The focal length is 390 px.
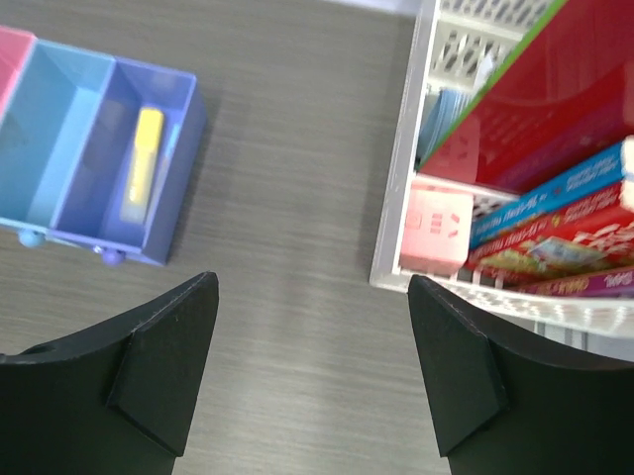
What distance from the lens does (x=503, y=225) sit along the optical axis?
12.51 inches

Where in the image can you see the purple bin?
[183, 99]

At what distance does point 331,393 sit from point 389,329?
0.269 ft

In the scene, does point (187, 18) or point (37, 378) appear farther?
point (187, 18)

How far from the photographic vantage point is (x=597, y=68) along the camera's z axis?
174mm

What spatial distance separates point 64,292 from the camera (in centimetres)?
36.6

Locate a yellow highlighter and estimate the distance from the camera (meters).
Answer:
(147, 163), 0.380 meters

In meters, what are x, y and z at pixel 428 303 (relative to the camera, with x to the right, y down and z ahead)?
(0.036, 0.021, 0.125)

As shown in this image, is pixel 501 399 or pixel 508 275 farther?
pixel 508 275

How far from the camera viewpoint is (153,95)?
1.272 ft

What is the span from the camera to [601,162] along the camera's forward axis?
22.4 centimetres

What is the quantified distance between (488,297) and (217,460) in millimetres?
275

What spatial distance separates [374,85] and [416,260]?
22.2 centimetres

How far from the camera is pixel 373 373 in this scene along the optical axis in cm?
36.6

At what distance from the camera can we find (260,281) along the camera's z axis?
0.38 meters

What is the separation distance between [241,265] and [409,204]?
0.563ft

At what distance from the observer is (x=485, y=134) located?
0.787 ft

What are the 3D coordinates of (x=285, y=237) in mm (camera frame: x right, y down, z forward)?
(-33, 0, 391)

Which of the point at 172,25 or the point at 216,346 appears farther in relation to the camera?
the point at 172,25
